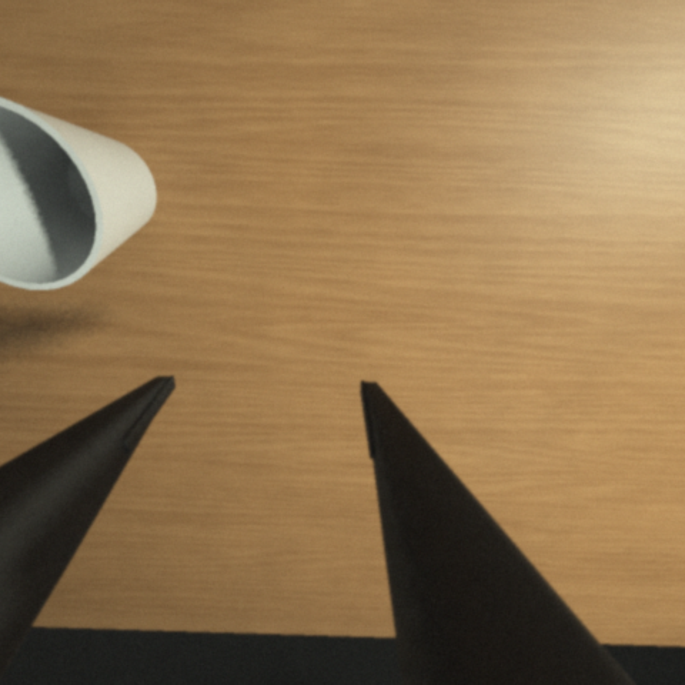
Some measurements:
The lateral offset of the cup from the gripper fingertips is 5.6 inches to the left.
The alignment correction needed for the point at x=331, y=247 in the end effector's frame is 0.9 inches to the right and 0.7 inches up.
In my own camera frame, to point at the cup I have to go up.
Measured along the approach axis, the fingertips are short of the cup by 4.2 inches.
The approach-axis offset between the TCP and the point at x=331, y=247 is 5.6 inches.
